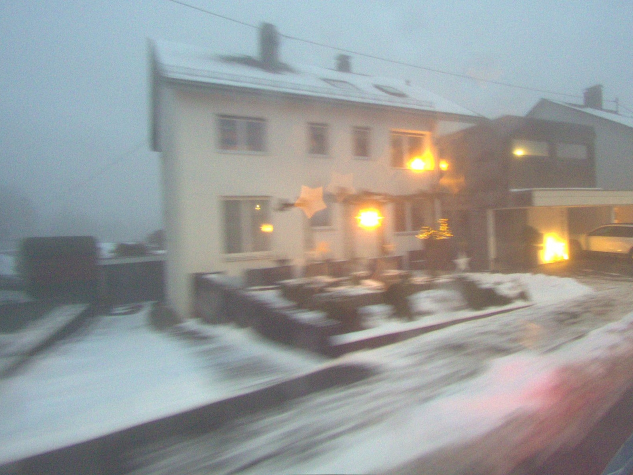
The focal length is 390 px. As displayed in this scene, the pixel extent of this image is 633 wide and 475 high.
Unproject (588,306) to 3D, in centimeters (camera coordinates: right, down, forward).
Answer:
(548, 133, 767)

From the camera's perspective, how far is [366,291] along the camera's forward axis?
8.65 meters

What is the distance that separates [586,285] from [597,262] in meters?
6.05

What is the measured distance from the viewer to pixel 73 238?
71.1 feet

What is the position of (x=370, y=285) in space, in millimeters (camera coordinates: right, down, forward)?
(1316, 1115, 9500)

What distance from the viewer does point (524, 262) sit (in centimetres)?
1575

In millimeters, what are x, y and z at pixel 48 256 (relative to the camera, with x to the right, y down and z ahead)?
(-14158, 939, 21502)

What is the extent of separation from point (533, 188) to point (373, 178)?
6.10 metres

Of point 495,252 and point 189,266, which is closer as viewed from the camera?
point 189,266

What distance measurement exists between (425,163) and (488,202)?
4.01 m

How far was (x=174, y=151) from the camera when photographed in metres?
14.3

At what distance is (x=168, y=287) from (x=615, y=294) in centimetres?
1956

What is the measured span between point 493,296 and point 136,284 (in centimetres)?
2203

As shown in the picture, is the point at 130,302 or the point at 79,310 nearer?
the point at 79,310

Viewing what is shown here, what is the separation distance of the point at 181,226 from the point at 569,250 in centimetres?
1615

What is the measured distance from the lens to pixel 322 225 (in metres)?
15.7

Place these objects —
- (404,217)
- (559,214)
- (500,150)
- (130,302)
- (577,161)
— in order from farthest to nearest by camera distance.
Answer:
(130,302)
(404,217)
(559,214)
(577,161)
(500,150)

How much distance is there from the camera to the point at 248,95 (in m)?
1.56

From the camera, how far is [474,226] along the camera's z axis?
15719 mm

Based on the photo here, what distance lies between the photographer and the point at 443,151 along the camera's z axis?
17563 millimetres

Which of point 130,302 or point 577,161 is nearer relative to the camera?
point 577,161

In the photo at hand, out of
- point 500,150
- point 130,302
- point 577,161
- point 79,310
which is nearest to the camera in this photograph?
point 79,310

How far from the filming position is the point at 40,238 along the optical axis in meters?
21.0
